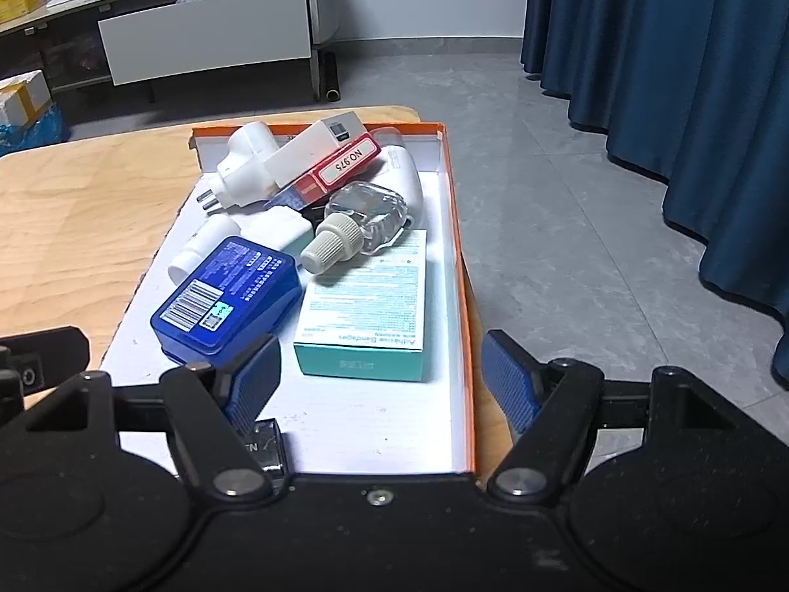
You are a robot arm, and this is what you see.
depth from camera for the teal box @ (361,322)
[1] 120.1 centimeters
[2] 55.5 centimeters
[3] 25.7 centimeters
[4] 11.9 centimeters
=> 3
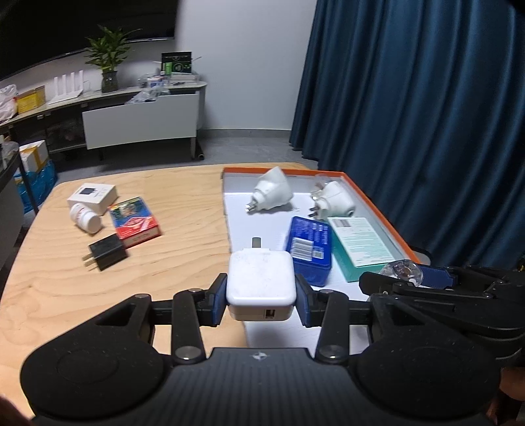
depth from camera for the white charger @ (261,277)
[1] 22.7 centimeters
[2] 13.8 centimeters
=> 2
